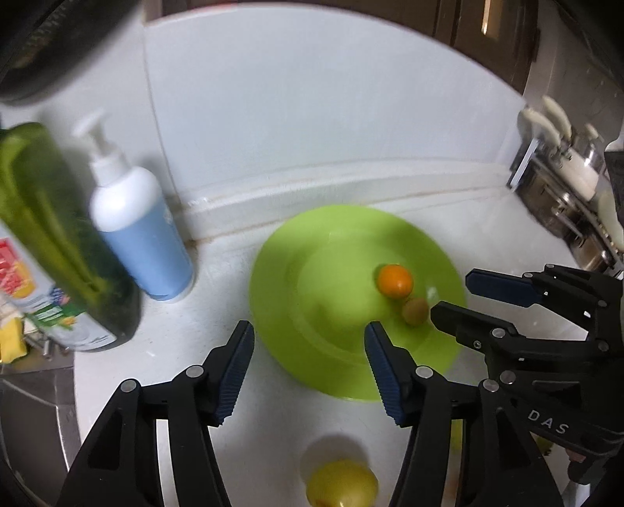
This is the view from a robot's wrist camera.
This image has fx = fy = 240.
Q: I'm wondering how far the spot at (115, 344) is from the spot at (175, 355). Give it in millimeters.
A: 70 millimeters.
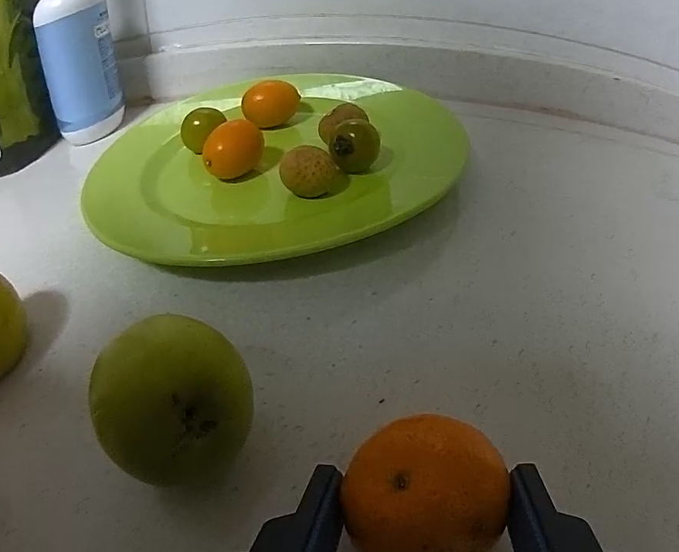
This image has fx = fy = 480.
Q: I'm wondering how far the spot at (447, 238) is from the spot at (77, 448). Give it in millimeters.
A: 181 millimeters.
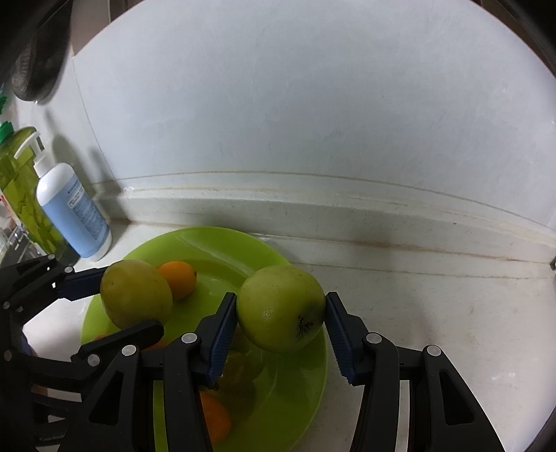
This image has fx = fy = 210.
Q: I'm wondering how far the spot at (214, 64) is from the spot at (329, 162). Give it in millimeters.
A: 117 millimeters.
